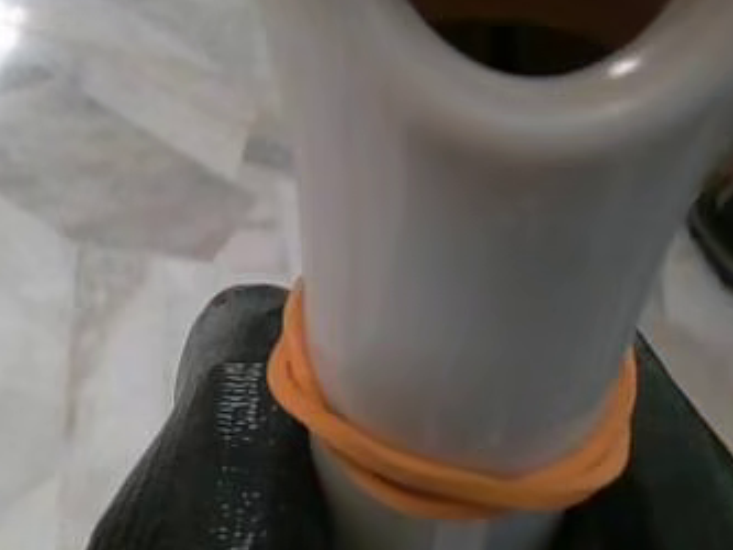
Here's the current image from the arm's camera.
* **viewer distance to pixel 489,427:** 5.8 centimeters
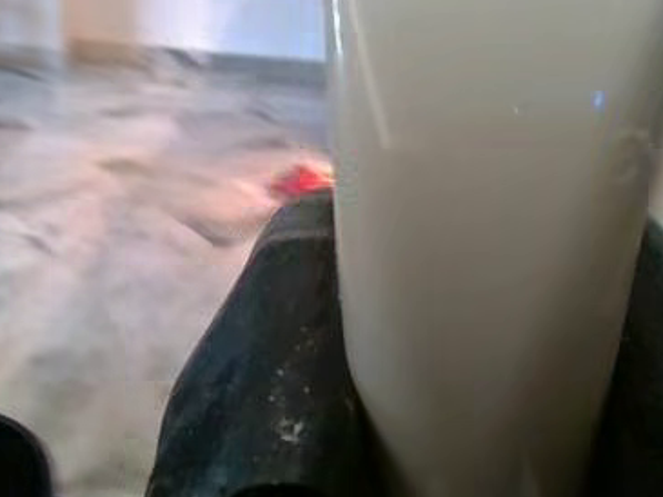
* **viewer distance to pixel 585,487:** 6.4 centimeters
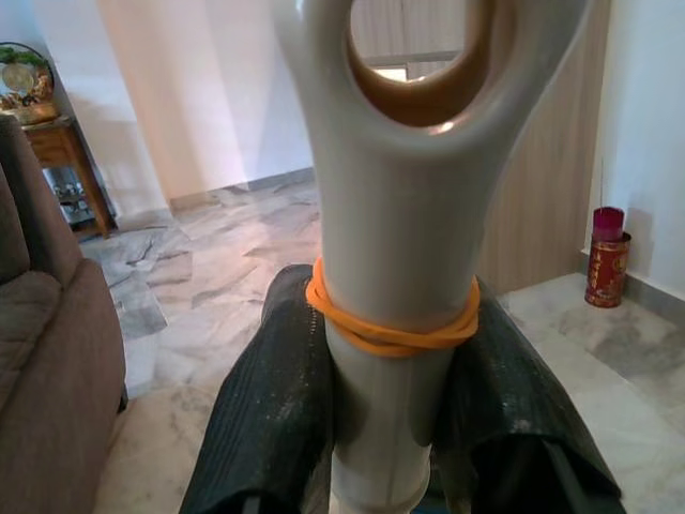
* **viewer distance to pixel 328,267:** 5.8 centimeters
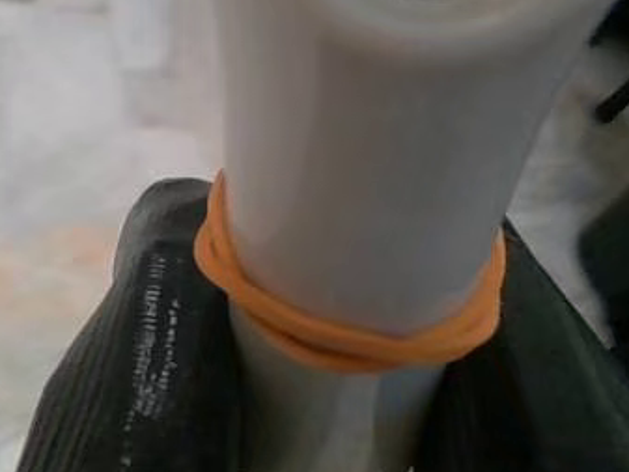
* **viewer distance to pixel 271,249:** 5.8 centimeters
